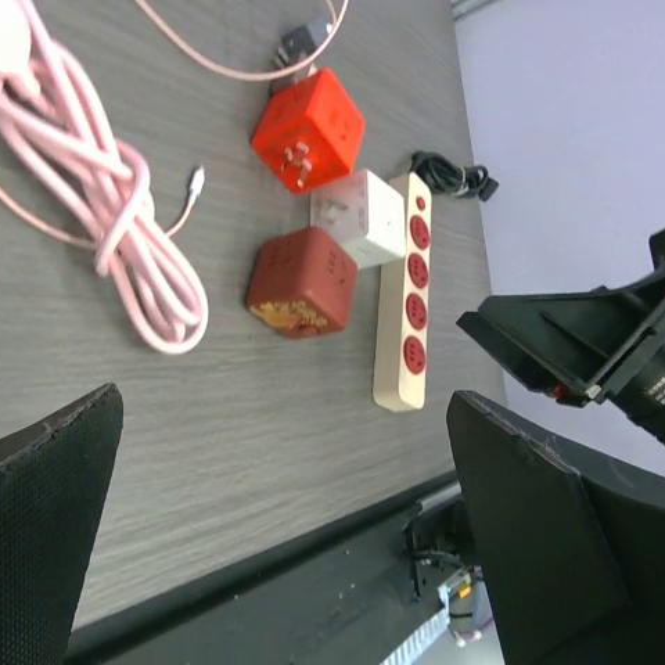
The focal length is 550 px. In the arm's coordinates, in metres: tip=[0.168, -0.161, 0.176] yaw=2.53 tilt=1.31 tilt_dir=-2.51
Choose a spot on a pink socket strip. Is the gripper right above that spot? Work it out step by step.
Pink socket strip: pixel (15, 68)
Spot straight below the gripper: (15, 436)
Error right in the picture ≈ -0.038 m
Error up in the picture ≈ 0.157 m
Picture right, in the arm's axes = (cos(yaw), sin(yaw)) = (cos(2.53), sin(2.53)) = (-0.819, 0.574)
Picture up, in the arm's axes = (-sin(yaw), cos(yaw)) = (-0.574, -0.819)
Move = error right · picture right + error up · picture up = -0.038 · (-0.819, 0.574) + 0.157 · (-0.574, -0.819) = (-0.059, -0.150) m
Goal = tip + move = (0.168, -0.161) + (-0.059, -0.150) = (0.109, -0.311) m
Distance to move = √((-0.059)² + (-0.150)²) = 0.161 m
Lined up (within 0.02 m)? 0.161 ≥ 0.02, so no
